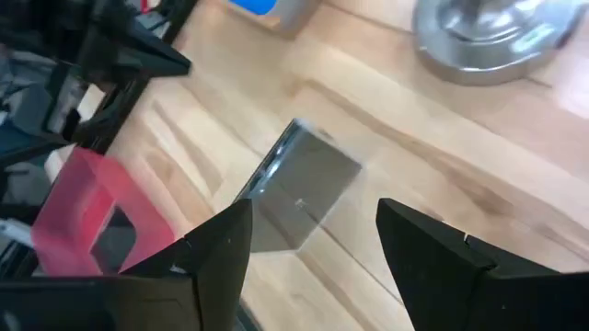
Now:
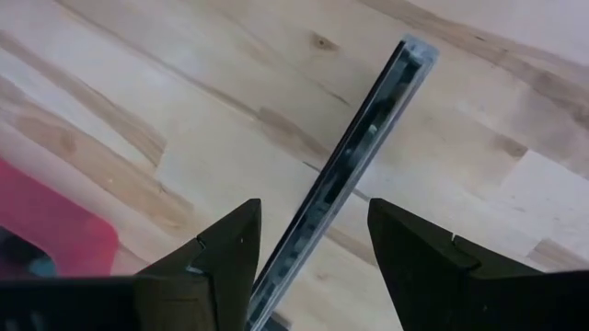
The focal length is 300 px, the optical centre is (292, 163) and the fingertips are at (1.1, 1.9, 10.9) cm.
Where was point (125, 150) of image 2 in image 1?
[199, 183]
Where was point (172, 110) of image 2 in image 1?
[232, 162]
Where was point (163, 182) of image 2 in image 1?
[214, 208]
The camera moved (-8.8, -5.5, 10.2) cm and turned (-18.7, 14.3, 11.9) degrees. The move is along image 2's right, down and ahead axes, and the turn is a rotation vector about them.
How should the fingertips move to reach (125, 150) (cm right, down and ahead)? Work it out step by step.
Match in image 1: (199, 183)
Lens distortion: small
With the camera's turn undone = (199, 183) rotated by (18.7, -14.3, -11.9) degrees = (101, 110)
Parallax in y = 110 - 150 = -40 px
Pixels from centre = 110 - 163 = -53 px
Depth = (focal length · move down - pixels from centre · move ahead) / parallax = (300 · (-5.5) - (-53) · 10.2) / (-40) = (-1650 - (-540.6)) / (-40) = -1109.4 / (-40) = 27.7 cm
Right of the camera = (x - centre x) · depth / focal length = (125 - 292) · 27.7 / 300 = -15.4 cm
Down from the camera = (y - centre y) · depth / focal length = (150 - 163) · 27.7 / 300 = -1.2 cm
Offset = (right, down, depth) - fingertips = (-15.4, -1.2, 27.7) - (1.1, 1.9, 10.9) = (-16.5, -3.1, 16.8) cm
Would closing now pinch that exact spot? no
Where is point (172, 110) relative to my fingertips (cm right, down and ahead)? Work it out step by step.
Match in image 1: (232, 162)
Lens distortion: small
With the camera's turn undone = (232, 162) rotated by (18.7, -14.3, -11.9) degrees = (133, 79)
Parallax in x = 133 - 172 = -39 px
Pixels from centre = 133 - 292 = -159 px
Depth = (focal length · move right - pixels from centre · move ahead) / parallax = (300 · (-8.8) - (-159) · 10.2) / (-39) = (-2640 - (-1621.8)) / (-39) = -1018.2 / (-39) = 26.1 cm
Right of the camera = (x - centre x) · depth / focal length = (172 - 292) · 26.1 / 300 = -10.4 cm
Down from the camera = (y - centre y) · depth / focal length = (110 - 163) · 26.1 / 300 = -4.6 cm
Offset = (right, down, depth) - fingertips = (-10.4, -4.6, 26.1) - (1.1, 1.9, 10.9) = (-11.5, -6.5, 15.2) cm
Would closing now pinch that exact spot? no
